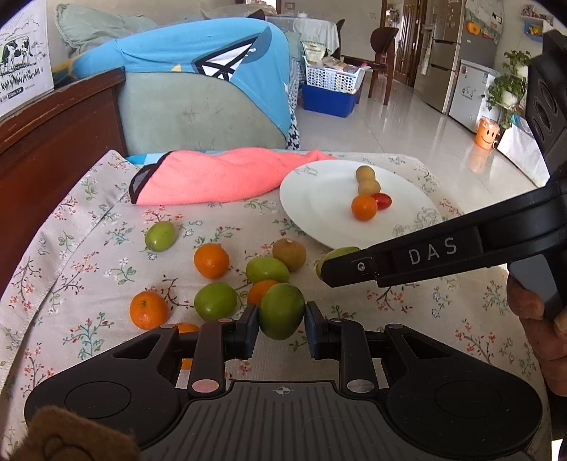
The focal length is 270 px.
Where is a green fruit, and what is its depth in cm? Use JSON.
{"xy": [281, 310], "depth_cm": 13.7}
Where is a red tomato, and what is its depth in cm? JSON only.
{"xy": [382, 201], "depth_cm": 30.7}
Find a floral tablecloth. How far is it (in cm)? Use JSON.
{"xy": [88, 255], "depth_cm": 24.4}
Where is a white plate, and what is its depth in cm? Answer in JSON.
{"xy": [319, 198], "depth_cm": 32.4}
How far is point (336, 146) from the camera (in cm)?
128.4
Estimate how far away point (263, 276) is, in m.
0.214
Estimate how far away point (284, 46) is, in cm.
35.0
